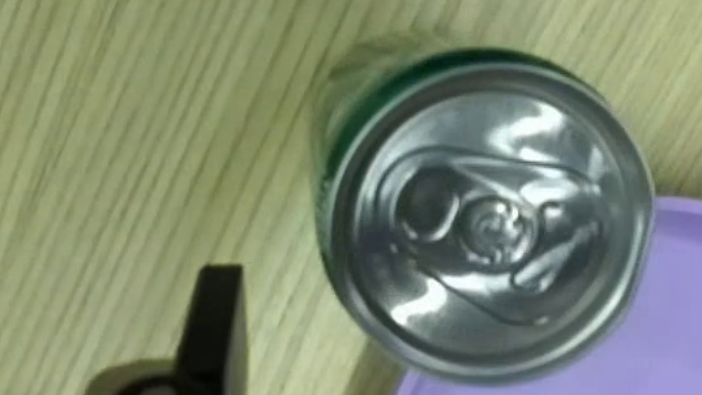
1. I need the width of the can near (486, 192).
2.1 inches
